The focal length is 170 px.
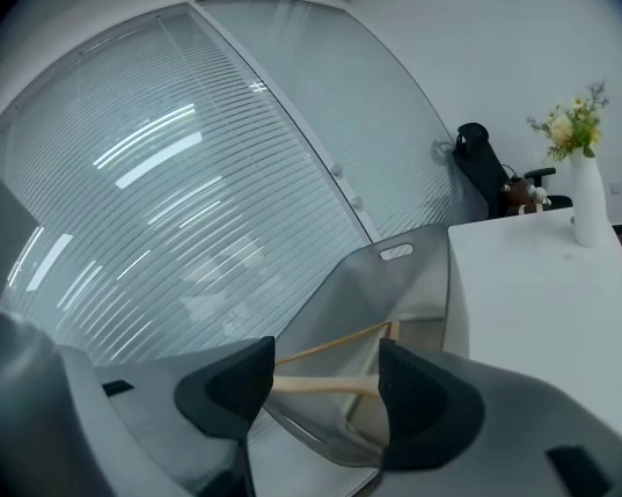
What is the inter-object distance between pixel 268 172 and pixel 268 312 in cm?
34.1

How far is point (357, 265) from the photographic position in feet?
1.387

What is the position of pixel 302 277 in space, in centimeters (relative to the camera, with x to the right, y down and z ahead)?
(-2.1, 7.3, 43.3)

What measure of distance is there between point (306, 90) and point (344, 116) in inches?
6.04

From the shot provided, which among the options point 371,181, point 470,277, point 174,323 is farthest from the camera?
point 371,181

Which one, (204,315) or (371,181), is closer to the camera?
(204,315)

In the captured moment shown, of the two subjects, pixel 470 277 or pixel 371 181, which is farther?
pixel 371 181

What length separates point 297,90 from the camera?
1.465 feet

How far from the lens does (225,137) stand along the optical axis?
37.8 centimetres

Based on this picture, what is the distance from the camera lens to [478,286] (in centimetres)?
32.4

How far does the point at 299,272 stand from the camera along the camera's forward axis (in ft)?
1.411

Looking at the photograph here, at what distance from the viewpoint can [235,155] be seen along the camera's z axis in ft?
1.269

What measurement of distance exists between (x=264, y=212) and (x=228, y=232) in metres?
0.094

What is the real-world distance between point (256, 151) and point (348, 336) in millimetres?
514

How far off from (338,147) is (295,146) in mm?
135

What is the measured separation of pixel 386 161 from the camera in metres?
0.561

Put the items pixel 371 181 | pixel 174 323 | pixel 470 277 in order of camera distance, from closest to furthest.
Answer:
pixel 174 323, pixel 470 277, pixel 371 181

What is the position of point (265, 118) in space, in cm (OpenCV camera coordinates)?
(-13.0, -35.9, 41.7)

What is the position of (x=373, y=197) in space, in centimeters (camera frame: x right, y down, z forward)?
(19.6, -16.3, 51.9)

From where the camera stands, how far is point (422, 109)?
29.43 inches

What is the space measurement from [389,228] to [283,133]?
0.432 m

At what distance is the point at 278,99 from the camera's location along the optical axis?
410 mm

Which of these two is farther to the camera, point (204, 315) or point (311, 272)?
point (311, 272)
